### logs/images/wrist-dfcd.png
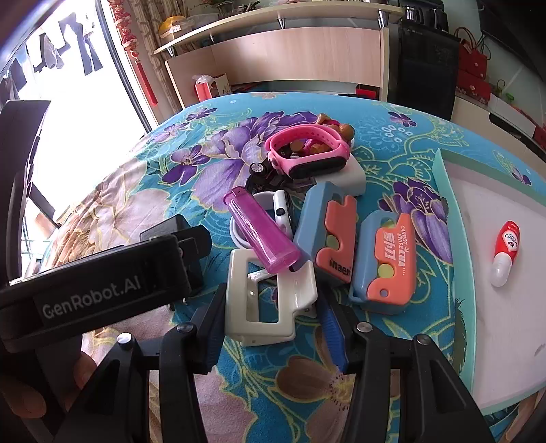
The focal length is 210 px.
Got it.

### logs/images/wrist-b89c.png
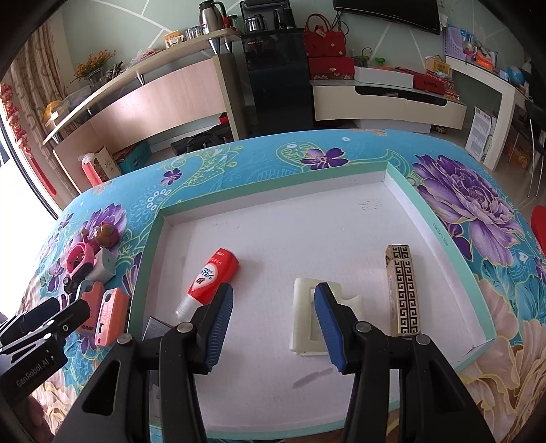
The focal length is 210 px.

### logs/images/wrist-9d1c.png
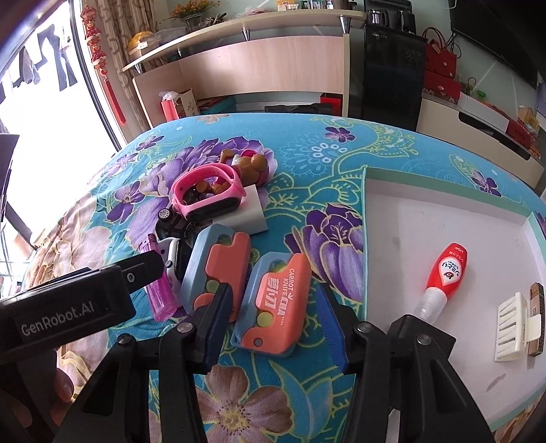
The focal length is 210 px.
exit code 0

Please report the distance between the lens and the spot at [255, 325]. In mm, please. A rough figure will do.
115
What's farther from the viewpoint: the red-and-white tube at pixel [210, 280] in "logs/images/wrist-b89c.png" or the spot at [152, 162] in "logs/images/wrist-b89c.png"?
spot at [152, 162] in "logs/images/wrist-b89c.png"
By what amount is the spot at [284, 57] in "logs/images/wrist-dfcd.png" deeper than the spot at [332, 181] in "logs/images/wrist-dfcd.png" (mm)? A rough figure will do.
858
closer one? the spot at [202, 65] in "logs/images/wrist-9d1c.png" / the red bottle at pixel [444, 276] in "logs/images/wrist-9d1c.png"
red bottle at pixel [444, 276] in "logs/images/wrist-9d1c.png"
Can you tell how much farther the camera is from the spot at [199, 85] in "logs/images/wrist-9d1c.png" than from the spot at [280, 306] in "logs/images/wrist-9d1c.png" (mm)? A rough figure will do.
1107
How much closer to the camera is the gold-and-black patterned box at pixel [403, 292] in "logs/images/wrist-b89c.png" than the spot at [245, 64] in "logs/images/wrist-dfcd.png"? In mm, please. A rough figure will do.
1011
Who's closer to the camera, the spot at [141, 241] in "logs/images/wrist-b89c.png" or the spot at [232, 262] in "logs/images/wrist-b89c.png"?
spot at [232, 262] in "logs/images/wrist-b89c.png"
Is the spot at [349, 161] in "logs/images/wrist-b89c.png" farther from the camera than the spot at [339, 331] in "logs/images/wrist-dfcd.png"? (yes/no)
yes
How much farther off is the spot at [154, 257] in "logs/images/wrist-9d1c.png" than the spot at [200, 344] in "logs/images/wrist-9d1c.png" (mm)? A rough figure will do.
45
